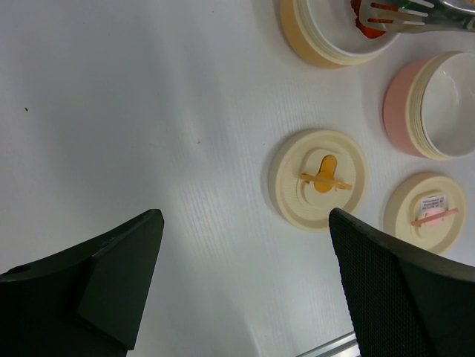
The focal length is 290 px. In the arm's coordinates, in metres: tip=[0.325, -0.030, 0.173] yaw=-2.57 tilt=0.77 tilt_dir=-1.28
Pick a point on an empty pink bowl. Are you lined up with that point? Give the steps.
Empty pink bowl: pixel (401, 111)
Going straight down, the gripper lands at: (206, 177)
Error right in the image ≈ 0.206 m
Error up in the image ≈ 0.066 m
Image right, in the arm's axes = (cos(yaw), sin(yaw)) = (cos(-2.57), sin(-2.57)) = (-0.841, -0.541)
Image up, in the arm's axes = (-sin(yaw), cos(yaw)) = (0.541, -0.841)
Move = error right × image right + error up × image up = 0.206 × (-0.841, -0.541) + 0.066 × (0.541, -0.841) = (-0.138, -0.167) m
New position = tip + move = (0.325, -0.030) + (-0.138, -0.167) = (0.187, -0.197) m
Length of the move = √((-0.138)² + (-0.167)²) = 0.217 m
Lined up (within 0.02 m)? 0.217 ≥ 0.02, so no
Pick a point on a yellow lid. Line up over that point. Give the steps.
Yellow lid: pixel (318, 179)
Going straight down, the gripper lands at: (206, 177)
Error right in the image ≈ 0.112 m
Error up in the image ≈ -0.003 m
Image right, in the arm's axes = (cos(yaw), sin(yaw)) = (cos(-2.57), sin(-2.57)) = (-0.841, -0.541)
Image up, in the arm's axes = (-sin(yaw), cos(yaw)) = (0.541, -0.841)
Move = error right × image right + error up × image up = 0.112 × (-0.841, -0.541) + (-0.003) × (0.541, -0.841) = (-0.096, -0.058) m
New position = tip + move = (0.325, -0.030) + (-0.096, -0.058) = (0.229, -0.088) m
Length of the move = √((-0.096)² + (-0.058)²) = 0.112 m
Lined up already (within 0.02 m)? 0.112 ≥ 0.02, so no
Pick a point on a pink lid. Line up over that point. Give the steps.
Pink lid: pixel (430, 210)
Going straight down, the gripper lands at: (206, 177)
Error right in the image ≈ 0.282 m
Error up in the image ≈ -0.054 m
Image right, in the arm's axes = (cos(yaw), sin(yaw)) = (cos(-2.57), sin(-2.57)) = (-0.841, -0.541)
Image up, in the arm's axes = (-sin(yaw), cos(yaw)) = (0.541, -0.841)
Move = error right × image right + error up × image up = 0.282 × (-0.841, -0.541) + (-0.054) × (0.541, -0.841) = (-0.266, -0.107) m
New position = tip + move = (0.325, -0.030) + (-0.266, -0.107) = (0.059, -0.137) m
Length of the move = √((-0.266)² + (-0.107)²) = 0.287 m
Lined up already (within 0.02 m)? 0.287 ≥ 0.02, so no
